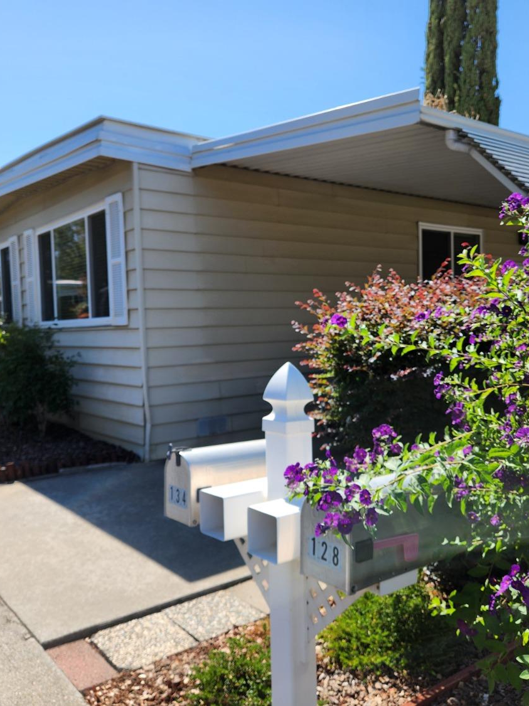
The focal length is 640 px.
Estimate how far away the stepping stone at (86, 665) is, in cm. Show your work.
Endpoints: (47, 649), (118, 674)
True size ≈ 33.1 cm
Apparent size = sqrt((118 - 47)^2 + (674 - 649)^2) = 75 px
Distance from the camera = focal length * true size / apparent size = 640 * 33.1 / 75 = 282.5 cm
